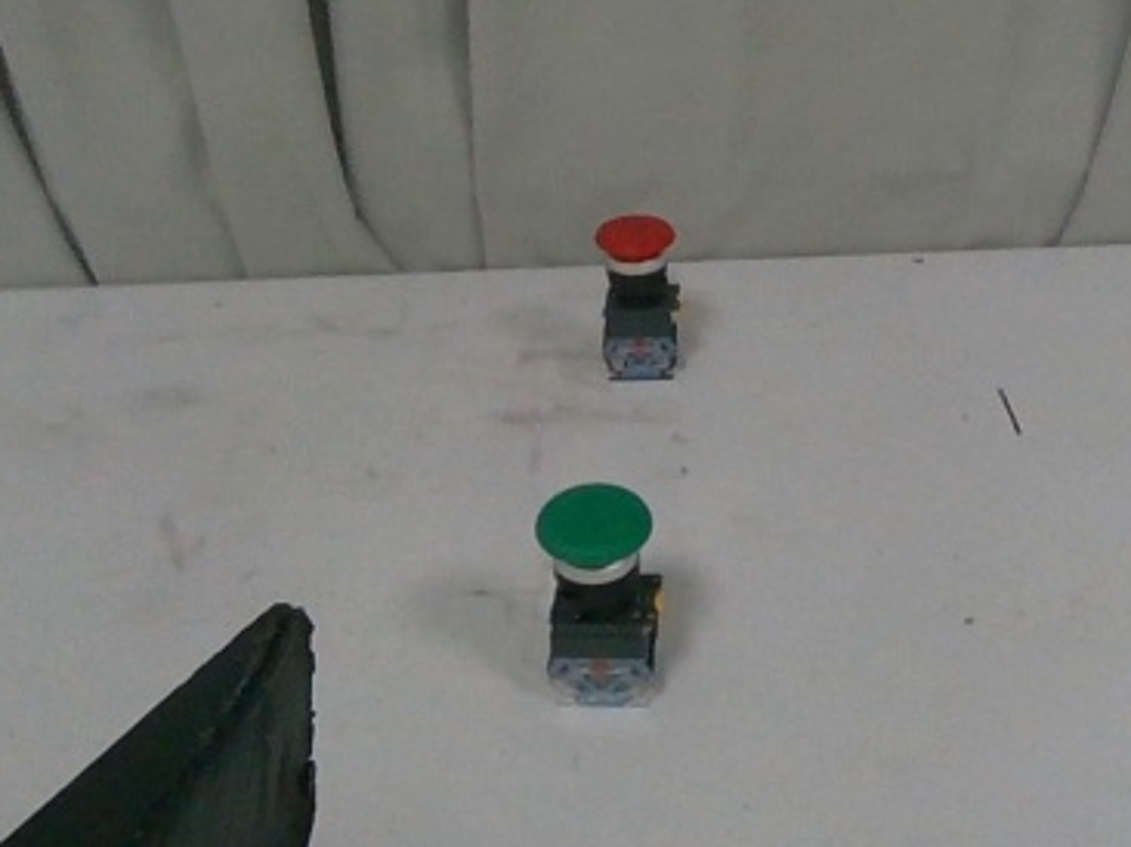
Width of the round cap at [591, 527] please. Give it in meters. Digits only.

0.037

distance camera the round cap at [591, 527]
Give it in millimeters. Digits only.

401

